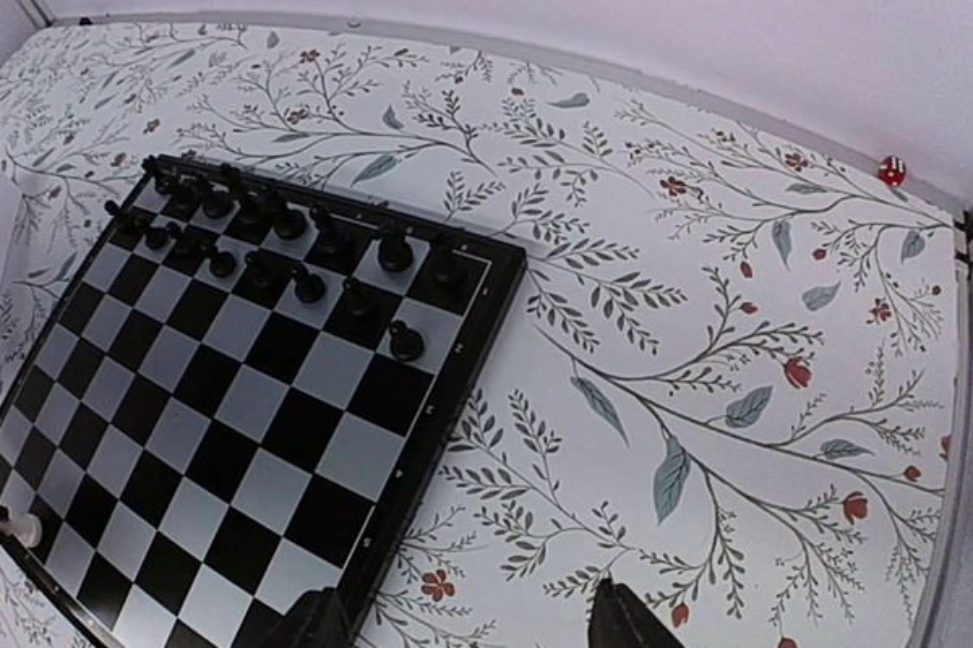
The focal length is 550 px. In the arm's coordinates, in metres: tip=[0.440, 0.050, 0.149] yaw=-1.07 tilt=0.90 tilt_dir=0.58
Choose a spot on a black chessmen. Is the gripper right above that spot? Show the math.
Black chessmen: at (394, 250)
Going straight down, the gripper lands at: (501, 596)
Gap right in the picture ≈ -0.042 m
Gap up in the picture ≈ 0.159 m
Picture right, in the arm's axes = (cos(yaw), sin(yaw)) = (cos(-1.07), sin(-1.07)) = (0.480, -0.877)
Picture up, in the arm's axes = (-sin(yaw), cos(yaw)) = (0.877, 0.480)
Move = gap right · picture right + gap up · picture up = -0.042 · (0.480, -0.877) + 0.159 · (0.877, 0.480) = (0.119, 0.113) m
New position = tip + move = (0.440, 0.050) + (0.119, 0.113) = (0.559, 0.163) m
Distance to move = √(0.119² + 0.113²) = 0.164 m
Lined up (within 0.02 m)? 0.164 ≥ 0.02, so no
